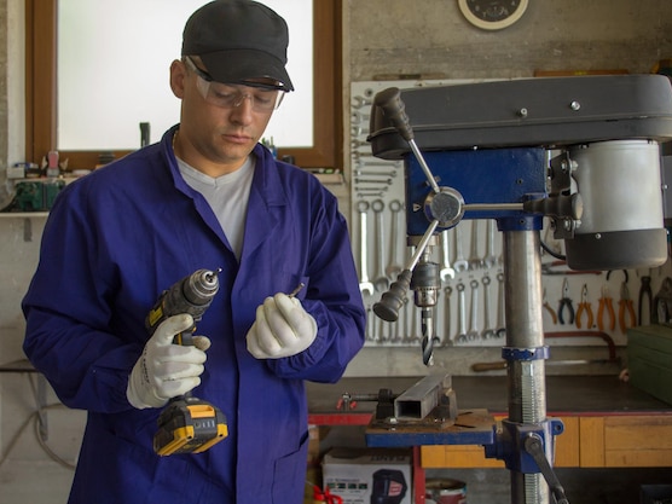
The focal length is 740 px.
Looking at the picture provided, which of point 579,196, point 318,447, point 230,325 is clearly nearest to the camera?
point 579,196

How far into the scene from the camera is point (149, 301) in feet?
4.45

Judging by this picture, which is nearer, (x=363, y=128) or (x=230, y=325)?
(x=230, y=325)

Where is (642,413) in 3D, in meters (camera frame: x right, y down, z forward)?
(1.07, 0.56, 2.58)

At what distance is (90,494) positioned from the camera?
1370 millimetres

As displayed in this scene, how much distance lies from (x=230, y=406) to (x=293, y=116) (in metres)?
2.29

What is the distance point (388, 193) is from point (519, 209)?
2137mm

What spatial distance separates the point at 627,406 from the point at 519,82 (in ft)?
5.98

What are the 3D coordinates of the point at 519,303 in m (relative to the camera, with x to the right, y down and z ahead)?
(0.30, 0.08, 1.21)

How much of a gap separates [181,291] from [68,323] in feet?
1.03

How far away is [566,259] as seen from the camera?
1.25m

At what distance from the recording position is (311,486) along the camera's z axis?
9.60 ft

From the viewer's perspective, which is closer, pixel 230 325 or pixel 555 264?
pixel 230 325

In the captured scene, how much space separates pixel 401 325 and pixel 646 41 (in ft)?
5.41

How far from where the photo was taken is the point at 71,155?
3.52 metres

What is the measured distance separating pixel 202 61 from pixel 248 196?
0.28 meters

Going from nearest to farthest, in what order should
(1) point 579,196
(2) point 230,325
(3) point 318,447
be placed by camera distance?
(1) point 579,196 < (2) point 230,325 < (3) point 318,447

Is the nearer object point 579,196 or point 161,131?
point 579,196

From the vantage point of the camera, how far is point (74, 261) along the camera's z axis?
1.37 metres

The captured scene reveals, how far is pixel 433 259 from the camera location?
327 centimetres

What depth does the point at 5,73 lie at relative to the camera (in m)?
3.42

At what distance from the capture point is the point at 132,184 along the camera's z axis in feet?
4.66

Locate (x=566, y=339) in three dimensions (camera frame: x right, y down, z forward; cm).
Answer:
(101, 38, 324)
